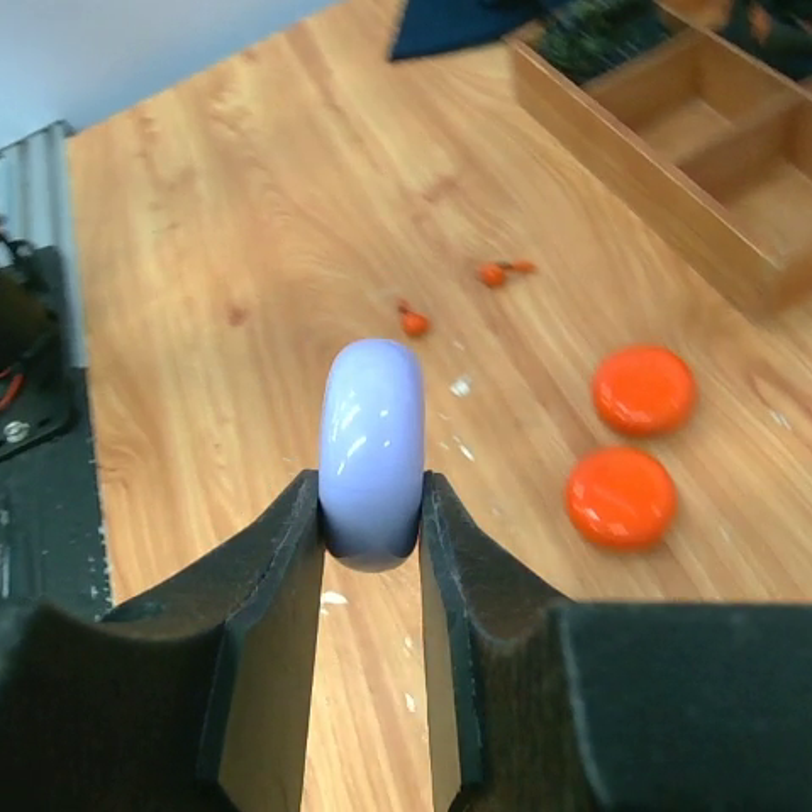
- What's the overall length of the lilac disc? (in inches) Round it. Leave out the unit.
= 2
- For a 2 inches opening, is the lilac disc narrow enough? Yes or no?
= yes
